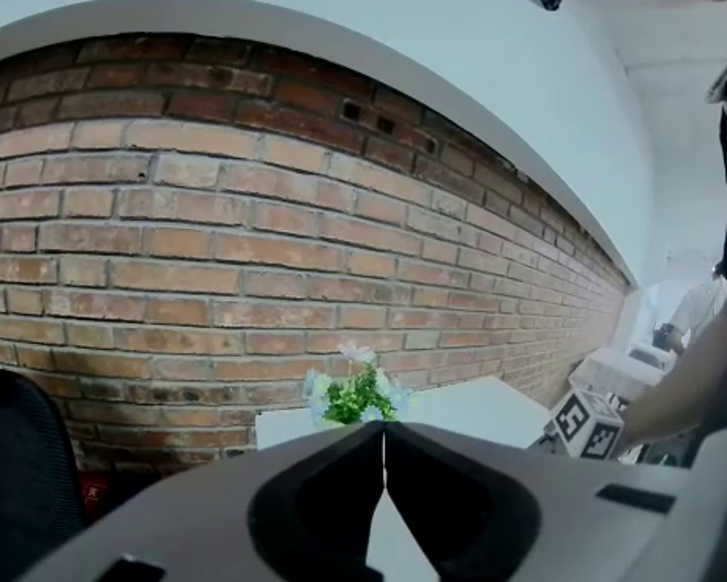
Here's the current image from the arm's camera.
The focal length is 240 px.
What's the distance between the surface at x=425, y=349 and the surface at x=420, y=270? Use inches. Answer in a sentence.
The straight-line distance between the surface at x=425, y=349 and the surface at x=420, y=270 is 8.7 inches.
Work out how far the surface at x=423, y=231 is from the surface at x=279, y=349. Use inches. Answer in a sentence.
The distance from the surface at x=423, y=231 to the surface at x=279, y=349 is 16.1 inches.
what depth is the surface at x=273, y=95 at
Use inches. Answer in a sentence.
The range from the camera to the surface at x=273, y=95 is 13.8 inches.
Which lies at the greater depth: the surface at x=425, y=349 or the surface at x=423, y=231? Answer in a sentence.
Depth comparison of the surface at x=425, y=349 and the surface at x=423, y=231: the farther is the surface at x=425, y=349.
